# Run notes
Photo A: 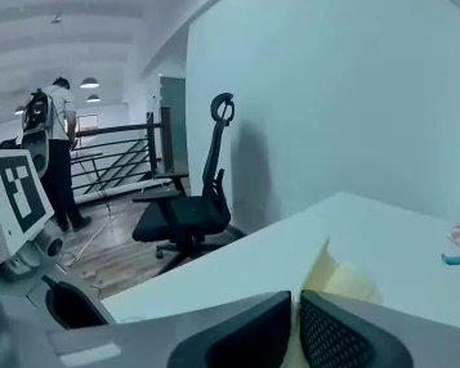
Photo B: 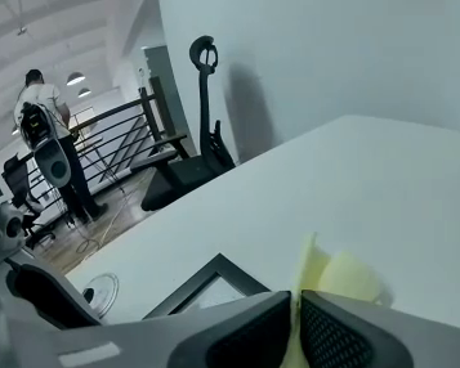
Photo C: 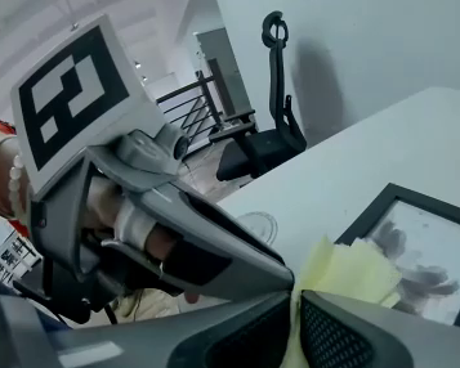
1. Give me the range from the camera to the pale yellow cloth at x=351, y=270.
Depth: 10.0 cm.
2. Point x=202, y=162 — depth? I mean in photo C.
Somewhere near 287.5 cm.
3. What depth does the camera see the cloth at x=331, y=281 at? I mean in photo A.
10.2 cm.
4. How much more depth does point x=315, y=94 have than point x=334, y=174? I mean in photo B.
50.6 cm behind.
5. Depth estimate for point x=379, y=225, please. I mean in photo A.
That's 37.3 cm.
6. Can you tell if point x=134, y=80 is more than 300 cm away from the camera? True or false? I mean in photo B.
true
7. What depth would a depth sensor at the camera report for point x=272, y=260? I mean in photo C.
Its depth is about 11.2 cm.
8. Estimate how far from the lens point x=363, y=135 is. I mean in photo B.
I'd estimate 34.8 cm.
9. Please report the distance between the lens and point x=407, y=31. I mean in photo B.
33.6 cm.
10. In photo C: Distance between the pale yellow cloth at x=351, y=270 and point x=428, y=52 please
Around 87.0 cm, point to point.
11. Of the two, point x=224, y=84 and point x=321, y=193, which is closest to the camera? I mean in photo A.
Point x=321, y=193 is closer.
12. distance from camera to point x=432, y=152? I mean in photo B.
It's 21.9 cm away.
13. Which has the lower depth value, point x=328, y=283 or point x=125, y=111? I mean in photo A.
Closer: point x=328, y=283
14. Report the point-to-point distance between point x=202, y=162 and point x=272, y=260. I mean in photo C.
Looks like 281.5 cm.
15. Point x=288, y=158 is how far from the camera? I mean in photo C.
Roughly 108.0 cm from the viewpoint.
